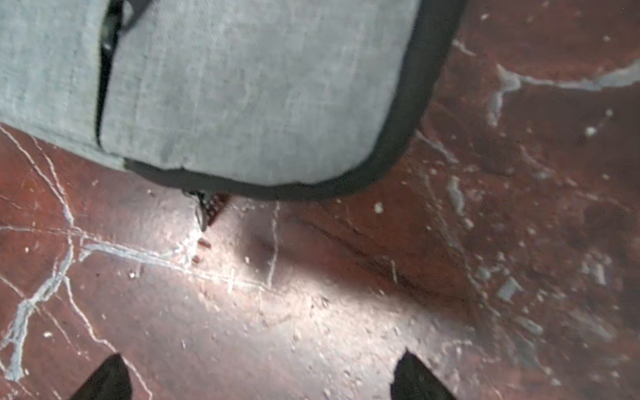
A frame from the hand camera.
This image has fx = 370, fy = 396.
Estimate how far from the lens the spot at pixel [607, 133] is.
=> 11.6 cm
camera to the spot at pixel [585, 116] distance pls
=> 11.6 cm
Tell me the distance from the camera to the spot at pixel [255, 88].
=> 8.7 cm
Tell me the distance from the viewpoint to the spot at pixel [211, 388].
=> 14.7 cm
